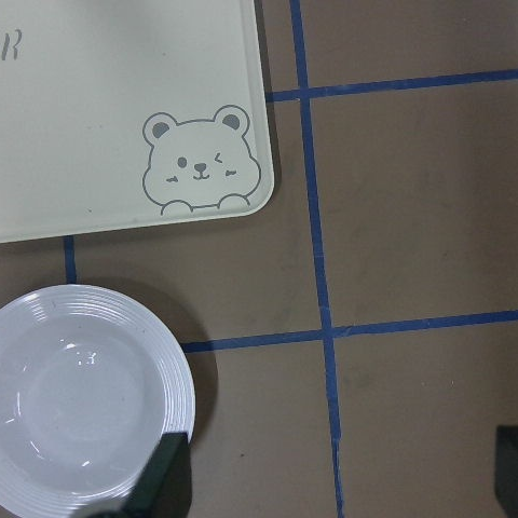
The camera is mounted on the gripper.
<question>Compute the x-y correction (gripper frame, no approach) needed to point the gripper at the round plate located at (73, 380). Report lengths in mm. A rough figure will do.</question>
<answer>234 mm left / 95 mm down</answer>
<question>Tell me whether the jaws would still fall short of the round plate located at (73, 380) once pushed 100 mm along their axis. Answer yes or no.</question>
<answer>yes</answer>
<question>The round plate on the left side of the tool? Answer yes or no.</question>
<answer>yes</answer>
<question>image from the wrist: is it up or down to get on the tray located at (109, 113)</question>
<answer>up</answer>
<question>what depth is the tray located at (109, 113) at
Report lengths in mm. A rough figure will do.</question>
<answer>roughly 493 mm</answer>
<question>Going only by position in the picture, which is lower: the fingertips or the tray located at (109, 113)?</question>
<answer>the fingertips</answer>
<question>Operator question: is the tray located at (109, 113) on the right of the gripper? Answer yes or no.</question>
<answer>no</answer>
